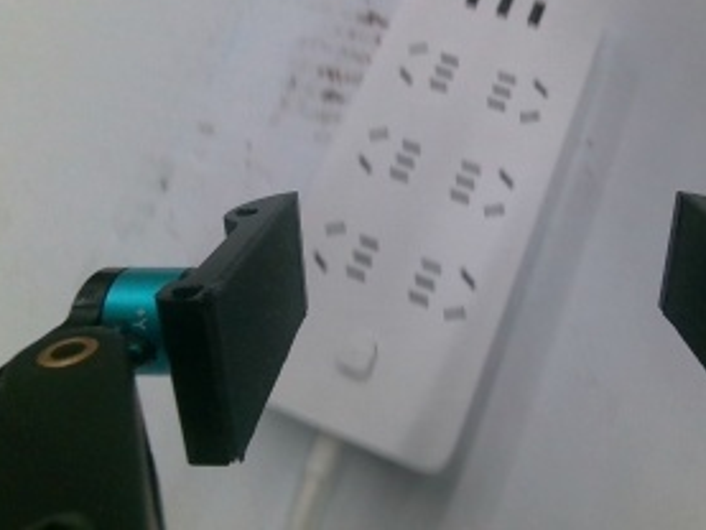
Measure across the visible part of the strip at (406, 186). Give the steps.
Actual size ≈ 8.5 cm
Edges: (326, 157), (532, 231)
Apparent size = sqrt((532 - 326)^2 + (231 - 157)^2) = 219 px
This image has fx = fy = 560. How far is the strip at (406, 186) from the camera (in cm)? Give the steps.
Depth = focal length * actual size / apparent size = 560 * 8.5 / 219 = 21.7 cm
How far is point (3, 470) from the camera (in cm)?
5.1
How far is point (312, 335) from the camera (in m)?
0.20
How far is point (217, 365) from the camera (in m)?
0.07
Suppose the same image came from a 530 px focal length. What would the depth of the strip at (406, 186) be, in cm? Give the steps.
Depth = focal length * actual size / apparent size = 530 * 8.5 / 219 = 20.6 cm
